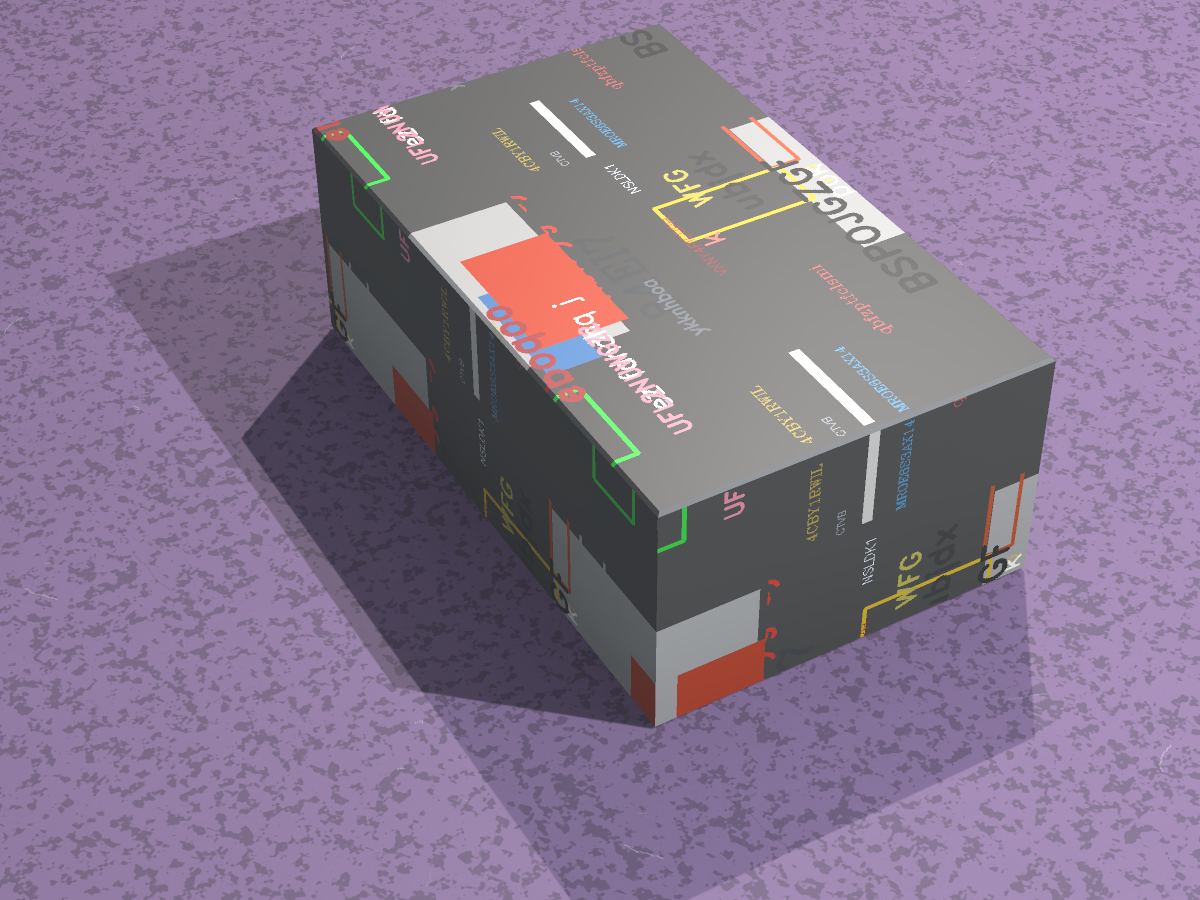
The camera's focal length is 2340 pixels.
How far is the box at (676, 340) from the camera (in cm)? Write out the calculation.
Physical size ≈ 11.7 cm
Opposite edges: (475, 503), (858, 194)
Apparent size = sqrt((858 - 475)^2 + (503 - 194)^2) = 492 px
Depth = focal length * physical size / apparent size = 2340 * 11.7 / 492 = 55.6 cm
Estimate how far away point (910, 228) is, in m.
0.65
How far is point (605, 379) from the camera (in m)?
0.50
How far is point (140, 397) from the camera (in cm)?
59.8
